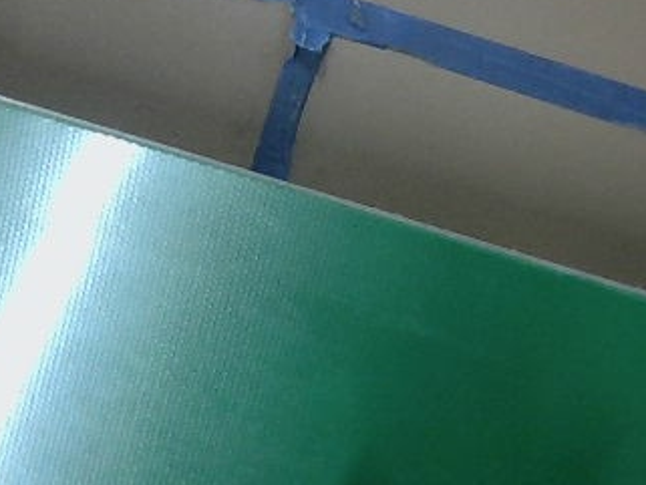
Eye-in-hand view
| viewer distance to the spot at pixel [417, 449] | 16.7 cm. |
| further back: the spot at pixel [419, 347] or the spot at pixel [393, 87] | The spot at pixel [393, 87]. |
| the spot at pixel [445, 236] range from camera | 16.6 cm. |
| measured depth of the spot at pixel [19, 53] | 24.9 cm. |
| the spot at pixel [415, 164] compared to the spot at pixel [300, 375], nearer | The spot at pixel [300, 375]. |
